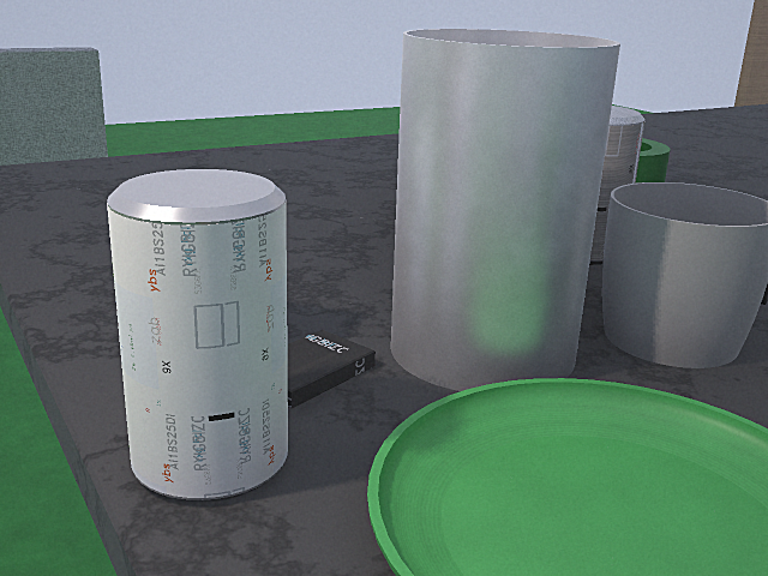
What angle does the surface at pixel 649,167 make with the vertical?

Around 0 deg.

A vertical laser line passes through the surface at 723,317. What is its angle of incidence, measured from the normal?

Around 84 deg.

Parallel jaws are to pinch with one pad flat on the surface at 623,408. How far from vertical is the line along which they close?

Around 29 deg.

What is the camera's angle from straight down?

Around 69 deg.

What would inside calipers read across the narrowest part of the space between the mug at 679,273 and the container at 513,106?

Around 20 mm.

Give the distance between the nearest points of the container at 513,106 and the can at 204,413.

Around 92 mm.

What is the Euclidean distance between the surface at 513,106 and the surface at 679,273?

Around 140 mm.

